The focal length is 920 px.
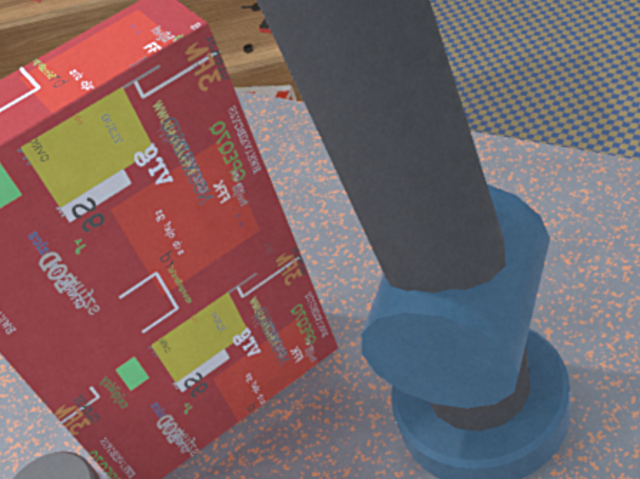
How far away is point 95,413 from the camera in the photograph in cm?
61.5

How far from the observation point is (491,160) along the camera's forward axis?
2.725 feet

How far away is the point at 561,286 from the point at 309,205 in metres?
0.250

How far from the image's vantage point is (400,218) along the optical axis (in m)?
0.468

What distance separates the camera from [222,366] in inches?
26.09

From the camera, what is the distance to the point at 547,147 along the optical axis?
0.824 meters

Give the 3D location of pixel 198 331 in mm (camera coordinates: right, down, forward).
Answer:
(-83, 62, 630)

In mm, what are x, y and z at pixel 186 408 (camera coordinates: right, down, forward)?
(-95, 121, 663)

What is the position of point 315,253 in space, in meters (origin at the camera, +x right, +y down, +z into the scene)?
(-0.004, 0.013, 0.807)

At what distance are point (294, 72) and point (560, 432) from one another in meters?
0.325

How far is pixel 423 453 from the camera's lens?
612 mm

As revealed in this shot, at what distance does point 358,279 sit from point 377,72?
15.00 inches

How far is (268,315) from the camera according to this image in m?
0.662

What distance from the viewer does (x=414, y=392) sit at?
56.4cm

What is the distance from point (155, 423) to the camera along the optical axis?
25.71 inches
